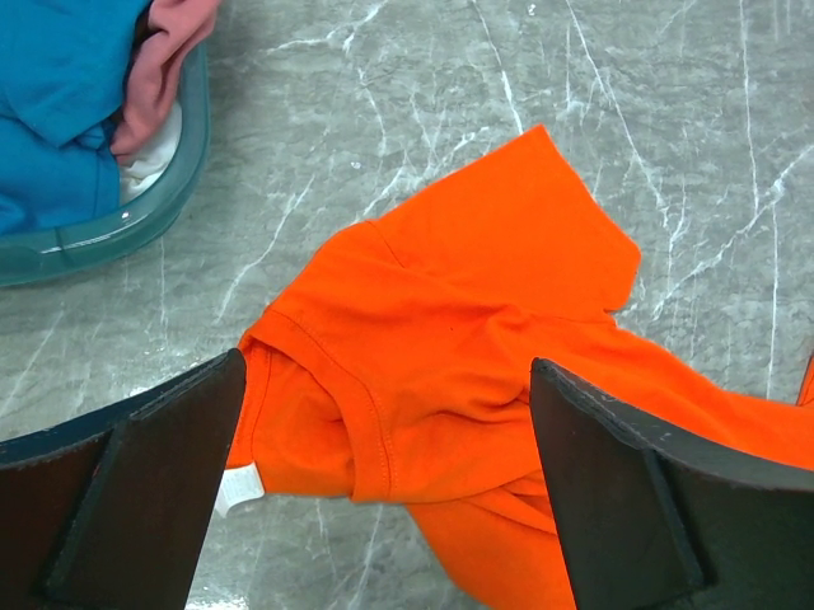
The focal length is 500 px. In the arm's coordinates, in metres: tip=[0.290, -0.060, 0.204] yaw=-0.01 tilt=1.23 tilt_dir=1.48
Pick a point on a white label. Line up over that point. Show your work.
White label: pixel (242, 486)
Going straight down, the gripper lands at: (336, 427)
Error right in the picture ~ -0.052 m
Error up in the picture ~ -0.035 m
Picture right, in the arm's axes = (cos(yaw), sin(yaw)) = (cos(-0.01), sin(-0.01)) = (1.000, -0.010)
Picture up, in the arm's axes = (-sin(yaw), cos(yaw)) = (0.010, 1.000)
Move = error right * picture right + error up * picture up = -0.052 * (1.000, -0.010) + (-0.035) * (0.010, 1.000) = (-0.052, -0.034) m
Goal = tip + move = (0.290, -0.060) + (-0.052, -0.034) = (0.238, -0.094) m
Distance to move = sqrt((-0.052)**2 + (-0.034)**2) = 0.062 m
Lined up before moving (within 0.02 m)? 0.062 >= 0.02, so no
